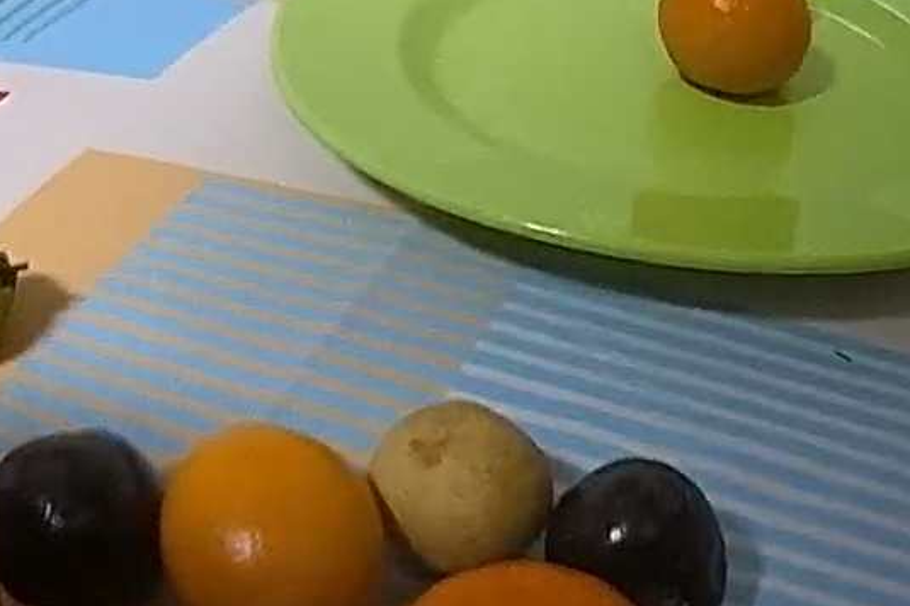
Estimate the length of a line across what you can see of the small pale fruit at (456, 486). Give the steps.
Actual span ≈ 2.4 cm
Endpoints: (388, 517), (539, 450)
Span in pixels = √((539 - 388)² + (517 - 450)²) = 165 px
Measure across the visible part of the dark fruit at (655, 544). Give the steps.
Actual span ≈ 2.7 cm
Endpoints: (571, 486), (725, 592)
Span in pixels = √((725 - 571)² + (592 - 486)²) = 187 px
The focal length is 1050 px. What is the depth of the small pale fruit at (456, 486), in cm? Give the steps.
Depth = focal length × actual span / span in pixels = 1050 × 2.4 / 165 = 15.3 cm
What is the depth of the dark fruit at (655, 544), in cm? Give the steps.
Depth = focal length × actual span / span in pixels = 1050 × 2.7 / 187 = 15.2 cm
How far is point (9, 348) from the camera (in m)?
0.198
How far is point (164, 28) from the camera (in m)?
0.301
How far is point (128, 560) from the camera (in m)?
0.143
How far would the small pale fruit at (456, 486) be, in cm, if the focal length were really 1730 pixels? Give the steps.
Depth = focal length × actual span / span in pixels = 1730 × 2.4 / 165 = 25.2 cm
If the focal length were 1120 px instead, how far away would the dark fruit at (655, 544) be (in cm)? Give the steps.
Depth = focal length × actual span / span in pixels = 1120 × 2.7 / 187 = 16.2 cm
